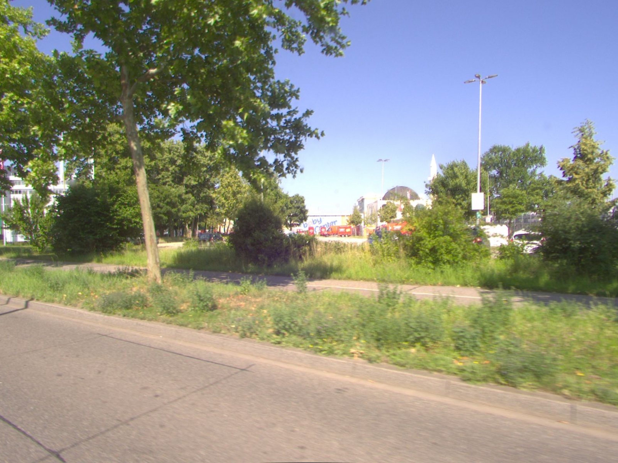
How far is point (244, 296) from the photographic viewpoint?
850 centimetres

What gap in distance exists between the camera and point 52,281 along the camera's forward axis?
8966 millimetres

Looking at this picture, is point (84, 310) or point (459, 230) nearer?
point (84, 310)

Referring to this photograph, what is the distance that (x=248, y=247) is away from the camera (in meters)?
18.2

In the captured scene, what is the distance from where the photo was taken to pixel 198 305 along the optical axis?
22.9 feet

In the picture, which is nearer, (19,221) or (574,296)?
(574,296)

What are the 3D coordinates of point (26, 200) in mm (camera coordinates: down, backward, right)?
(-2249, -28903, -21603)

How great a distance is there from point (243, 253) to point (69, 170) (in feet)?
202

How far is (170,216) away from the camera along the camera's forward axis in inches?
2428

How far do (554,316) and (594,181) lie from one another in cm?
1562

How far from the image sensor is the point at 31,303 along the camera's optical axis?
8338mm

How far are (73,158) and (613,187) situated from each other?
20758 millimetres

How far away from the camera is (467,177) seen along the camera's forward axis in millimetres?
32490

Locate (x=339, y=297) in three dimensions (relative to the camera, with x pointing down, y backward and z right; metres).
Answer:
(1.40, -8.36, 0.68)

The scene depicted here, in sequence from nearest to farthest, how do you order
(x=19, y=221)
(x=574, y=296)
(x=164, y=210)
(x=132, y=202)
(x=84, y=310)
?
(x=84, y=310) < (x=574, y=296) < (x=132, y=202) < (x=19, y=221) < (x=164, y=210)

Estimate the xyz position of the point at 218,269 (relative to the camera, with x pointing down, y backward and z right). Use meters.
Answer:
(1.60, -16.46, -3.94)

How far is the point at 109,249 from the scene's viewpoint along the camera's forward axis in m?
25.1

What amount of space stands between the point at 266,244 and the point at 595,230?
37.5 feet

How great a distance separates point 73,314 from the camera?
7410 millimetres

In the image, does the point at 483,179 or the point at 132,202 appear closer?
the point at 132,202

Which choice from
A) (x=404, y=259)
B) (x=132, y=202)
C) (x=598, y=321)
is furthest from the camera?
(x=132, y=202)

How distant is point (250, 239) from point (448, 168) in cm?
2202

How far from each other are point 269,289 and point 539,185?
49893 mm
